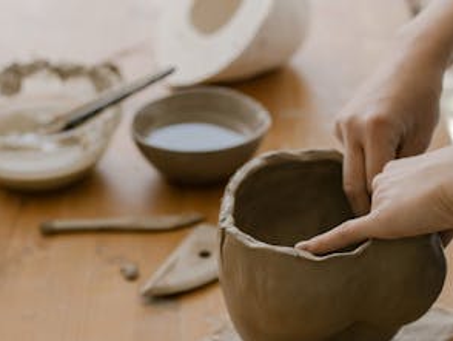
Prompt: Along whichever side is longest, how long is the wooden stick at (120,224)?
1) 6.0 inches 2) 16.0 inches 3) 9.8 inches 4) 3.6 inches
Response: 1

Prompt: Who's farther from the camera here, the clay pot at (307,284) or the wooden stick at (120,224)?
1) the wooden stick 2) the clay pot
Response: 1

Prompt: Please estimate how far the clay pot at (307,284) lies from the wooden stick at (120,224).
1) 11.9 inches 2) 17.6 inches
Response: 1

